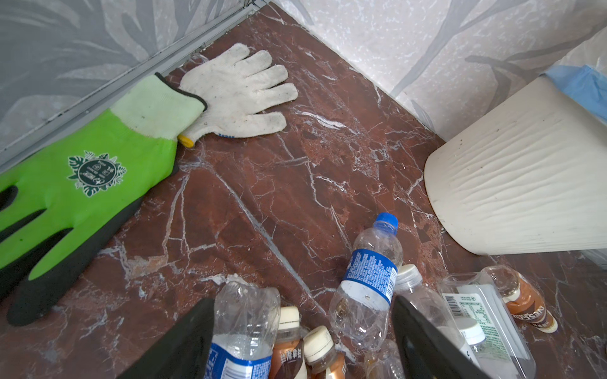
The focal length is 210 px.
**If the image were rotated 90 degrees clockwise, would the blue-capped bottle seen at <359, 308> be below or above the white work glove?**
below

**Suppose a person claims the white work glove is farther from the lens than the blue-capped bottle seen at <359, 308>. Is that person right or wrong?**
right

**With zero at the image's left edge, would a horizontal ruler reading at the blue-capped bottle seen at <359, 308> exceed one at the crushed blue-labelled bottle seen at <247, 307>?**
yes

